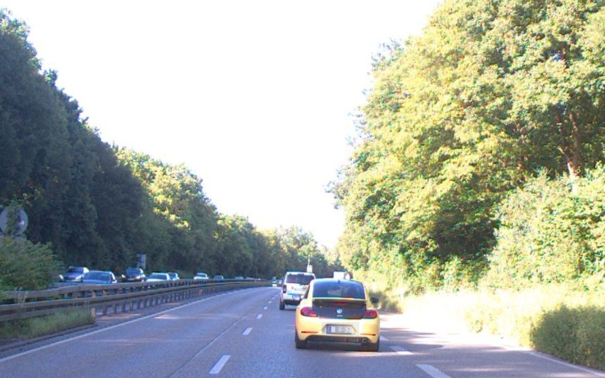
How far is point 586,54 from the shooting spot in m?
44.7

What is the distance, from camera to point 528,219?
1957 inches

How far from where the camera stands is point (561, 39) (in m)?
45.1

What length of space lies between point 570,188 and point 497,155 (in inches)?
150

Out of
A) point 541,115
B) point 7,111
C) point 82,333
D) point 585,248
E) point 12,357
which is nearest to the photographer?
point 12,357

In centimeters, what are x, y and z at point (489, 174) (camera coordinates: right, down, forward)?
(876, -64, 5258)

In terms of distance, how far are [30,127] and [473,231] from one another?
101ft

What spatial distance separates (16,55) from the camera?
73.6 m

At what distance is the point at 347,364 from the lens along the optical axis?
63.0 feet

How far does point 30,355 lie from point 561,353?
11.1m

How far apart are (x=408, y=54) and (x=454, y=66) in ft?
34.3

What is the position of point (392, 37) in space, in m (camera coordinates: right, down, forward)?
(6.12, -9.74, 76.70)

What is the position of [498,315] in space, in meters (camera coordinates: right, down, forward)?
(6.17, 3.80, 35.00)

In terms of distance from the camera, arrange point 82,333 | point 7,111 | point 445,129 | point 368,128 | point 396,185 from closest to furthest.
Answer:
point 82,333
point 445,129
point 396,185
point 368,128
point 7,111

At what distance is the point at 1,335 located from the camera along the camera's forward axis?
2132 centimetres

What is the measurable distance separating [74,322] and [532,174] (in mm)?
31075

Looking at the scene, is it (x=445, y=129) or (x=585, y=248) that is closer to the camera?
(x=585, y=248)

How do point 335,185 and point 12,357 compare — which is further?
point 335,185

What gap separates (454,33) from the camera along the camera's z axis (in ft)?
179

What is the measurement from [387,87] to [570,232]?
85.1 feet

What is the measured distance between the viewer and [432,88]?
53.2 metres

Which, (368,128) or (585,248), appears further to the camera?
(368,128)

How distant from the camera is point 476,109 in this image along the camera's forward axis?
4730 centimetres
